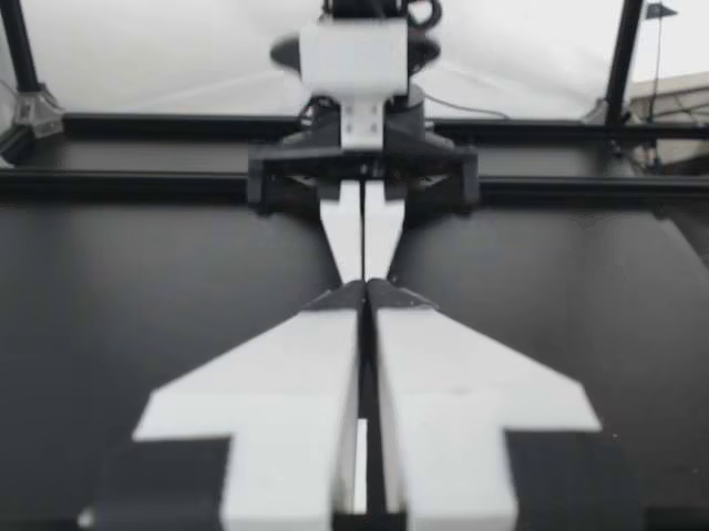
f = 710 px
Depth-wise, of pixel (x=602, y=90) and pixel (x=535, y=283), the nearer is pixel (x=535, y=283).
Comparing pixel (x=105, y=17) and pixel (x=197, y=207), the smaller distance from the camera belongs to pixel (x=197, y=207).
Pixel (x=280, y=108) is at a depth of 39.0 inches.
